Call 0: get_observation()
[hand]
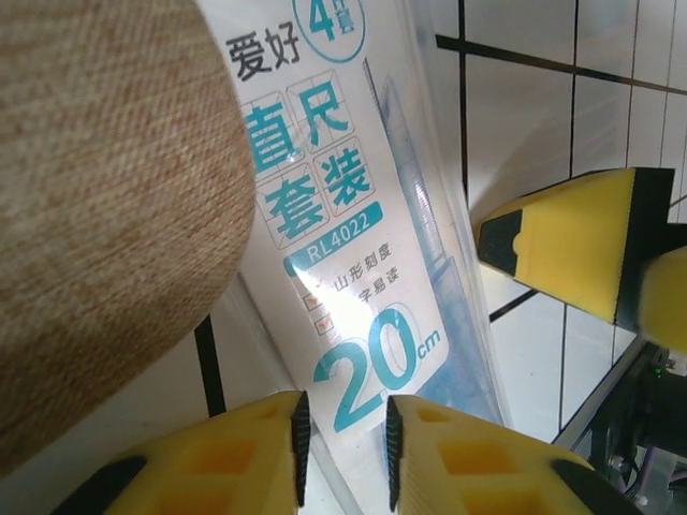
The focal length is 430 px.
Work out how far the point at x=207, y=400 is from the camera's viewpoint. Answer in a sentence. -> The z-distance from the camera to the point at x=207, y=400 is 3.5 inches.
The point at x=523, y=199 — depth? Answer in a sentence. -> The point at x=523, y=199 appears at a camera distance of 6.6 inches.
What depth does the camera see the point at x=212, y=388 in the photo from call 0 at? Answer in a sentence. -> The distance from the camera to the point at x=212, y=388 in the photo from call 0 is 3.5 inches.
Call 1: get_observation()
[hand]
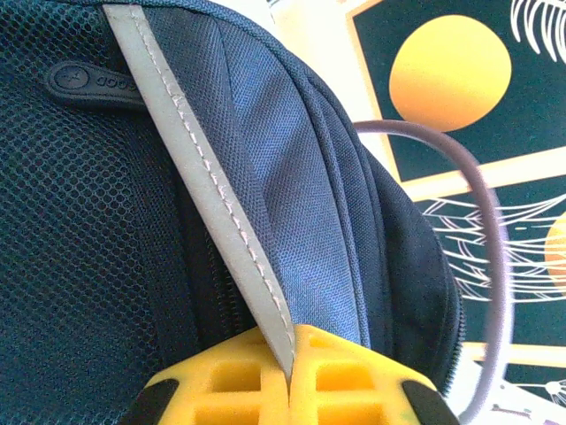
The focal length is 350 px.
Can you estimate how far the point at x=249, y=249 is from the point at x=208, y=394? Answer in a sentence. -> A straight line from the point at x=208, y=394 to the point at x=249, y=249 would be 1.1 inches long.
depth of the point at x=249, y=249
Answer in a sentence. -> The point at x=249, y=249 sits 2.9 inches from the camera.
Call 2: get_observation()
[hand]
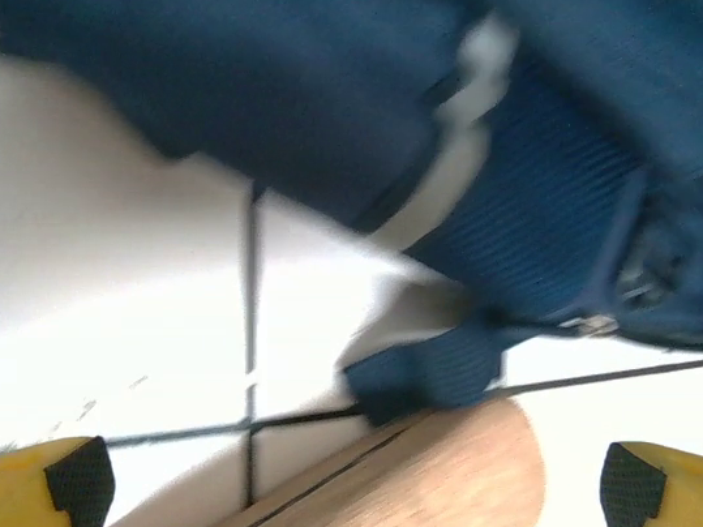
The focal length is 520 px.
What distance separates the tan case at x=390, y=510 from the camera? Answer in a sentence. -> The tan case at x=390, y=510 has a depth from the camera of 5.5 inches.
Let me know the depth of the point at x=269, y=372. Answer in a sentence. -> Looking through the camera, the point at x=269, y=372 is about 6.2 inches away.
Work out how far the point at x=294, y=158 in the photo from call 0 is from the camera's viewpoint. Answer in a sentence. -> The point at x=294, y=158 in the photo from call 0 has a depth from the camera of 3.8 inches.
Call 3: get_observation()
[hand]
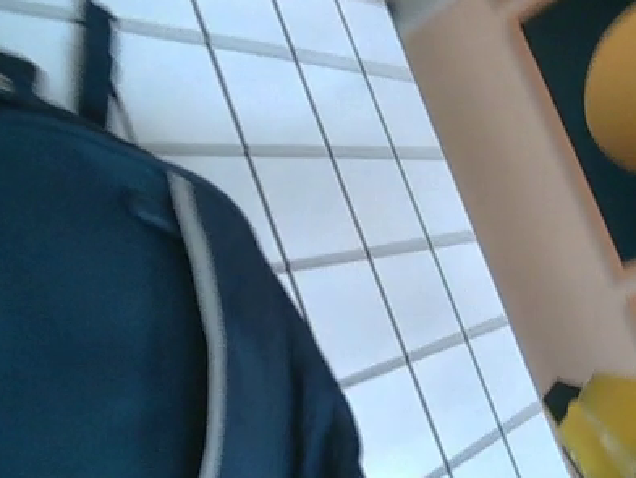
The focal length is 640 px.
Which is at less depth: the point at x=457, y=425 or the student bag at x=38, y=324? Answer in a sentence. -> In the depth comparison of the point at x=457, y=425 and the student bag at x=38, y=324, the closer one is the student bag at x=38, y=324.
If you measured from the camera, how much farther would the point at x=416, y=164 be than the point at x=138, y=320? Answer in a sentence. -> Subtracting the depth of the point at x=138, y=320 from that of the point at x=416, y=164 gives 15.8 inches.
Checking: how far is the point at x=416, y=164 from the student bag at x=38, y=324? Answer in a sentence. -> A string stretched from the point at x=416, y=164 to the student bag at x=38, y=324 would measure 19.5 inches.
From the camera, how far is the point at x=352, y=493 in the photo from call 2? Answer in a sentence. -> The point at x=352, y=493 in the photo from call 2 lies at roughly 5.5 inches from the camera.
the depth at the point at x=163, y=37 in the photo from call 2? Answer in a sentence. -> The point at x=163, y=37 in the photo from call 2 appears at a camera distance of 3.5 inches.
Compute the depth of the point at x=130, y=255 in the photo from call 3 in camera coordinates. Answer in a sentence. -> The camera is separated from the point at x=130, y=255 in the photo from call 3 by 12.1 inches.
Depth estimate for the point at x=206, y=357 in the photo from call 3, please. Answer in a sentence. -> The camera sees the point at x=206, y=357 in the photo from call 3 at a depth of 11.9 inches.
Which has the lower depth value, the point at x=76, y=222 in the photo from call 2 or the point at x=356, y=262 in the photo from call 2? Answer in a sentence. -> For the point at x=76, y=222 in the photo from call 2 versus the point at x=356, y=262 in the photo from call 2, closer to the camera is the point at x=76, y=222 in the photo from call 2.
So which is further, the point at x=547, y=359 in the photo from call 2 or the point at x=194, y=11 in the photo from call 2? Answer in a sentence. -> Of the point at x=547, y=359 in the photo from call 2 and the point at x=194, y=11 in the photo from call 2, the more remote from the camera is the point at x=547, y=359 in the photo from call 2.
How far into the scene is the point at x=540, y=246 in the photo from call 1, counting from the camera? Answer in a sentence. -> The range from the camera to the point at x=540, y=246 in the photo from call 1 is 22.6 inches.
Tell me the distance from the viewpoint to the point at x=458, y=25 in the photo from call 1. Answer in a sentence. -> The point at x=458, y=25 in the photo from call 1 lies at roughly 21.0 inches from the camera.
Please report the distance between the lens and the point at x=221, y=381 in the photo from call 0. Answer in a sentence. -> Relative to the camera, the point at x=221, y=381 in the photo from call 0 sits at a depth of 3.5 inches.
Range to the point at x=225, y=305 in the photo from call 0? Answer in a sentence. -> The depth of the point at x=225, y=305 in the photo from call 0 is 3.5 inches.
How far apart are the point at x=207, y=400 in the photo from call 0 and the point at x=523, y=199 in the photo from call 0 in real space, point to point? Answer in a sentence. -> The 3D distance between the point at x=207, y=400 in the photo from call 0 and the point at x=523, y=199 in the photo from call 0 comes to 5.4 inches.
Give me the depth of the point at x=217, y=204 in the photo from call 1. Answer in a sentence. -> The camera sees the point at x=217, y=204 in the photo from call 1 at a depth of 3.0 inches.
